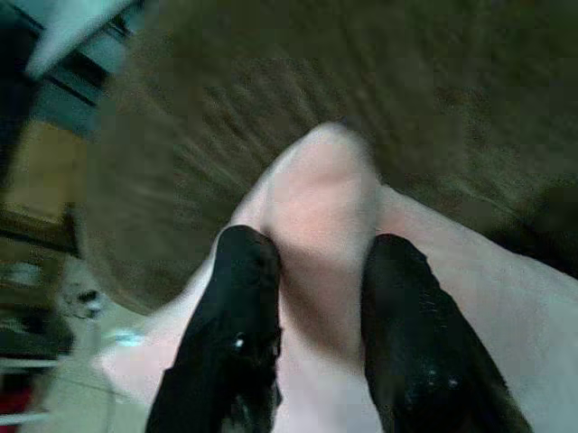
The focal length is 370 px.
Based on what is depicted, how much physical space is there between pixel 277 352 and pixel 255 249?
0.021 meters

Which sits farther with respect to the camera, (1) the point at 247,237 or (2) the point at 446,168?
(2) the point at 446,168

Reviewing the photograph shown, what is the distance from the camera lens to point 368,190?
0.283 ft

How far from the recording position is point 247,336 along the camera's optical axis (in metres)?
0.061

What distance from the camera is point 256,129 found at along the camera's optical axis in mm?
485

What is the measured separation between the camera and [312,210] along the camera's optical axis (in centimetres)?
8.6

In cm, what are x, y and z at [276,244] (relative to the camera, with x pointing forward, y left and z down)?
(8.8, 0.3, 0.7)

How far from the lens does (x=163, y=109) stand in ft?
1.661

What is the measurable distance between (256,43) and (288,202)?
0.381 m

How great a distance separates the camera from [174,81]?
0.483 meters

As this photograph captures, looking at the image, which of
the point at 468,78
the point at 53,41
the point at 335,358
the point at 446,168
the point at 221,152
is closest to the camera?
the point at 335,358

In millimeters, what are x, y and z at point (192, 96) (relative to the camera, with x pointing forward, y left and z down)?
(484, 127, -155)

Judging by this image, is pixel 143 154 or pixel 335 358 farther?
pixel 143 154

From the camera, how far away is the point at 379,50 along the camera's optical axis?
0.357 metres

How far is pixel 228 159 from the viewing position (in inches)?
20.88

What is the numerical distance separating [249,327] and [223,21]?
1.444 feet

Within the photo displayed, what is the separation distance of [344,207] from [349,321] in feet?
0.084

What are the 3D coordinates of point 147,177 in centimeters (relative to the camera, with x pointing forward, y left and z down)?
(54.6, 21.0, -5.4)

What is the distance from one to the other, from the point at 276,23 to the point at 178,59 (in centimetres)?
14.8

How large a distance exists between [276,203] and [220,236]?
0.017 m

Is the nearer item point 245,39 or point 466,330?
point 466,330

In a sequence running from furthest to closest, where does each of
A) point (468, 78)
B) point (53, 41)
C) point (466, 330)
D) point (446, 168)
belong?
point (53, 41)
point (446, 168)
point (468, 78)
point (466, 330)

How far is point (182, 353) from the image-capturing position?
62 millimetres
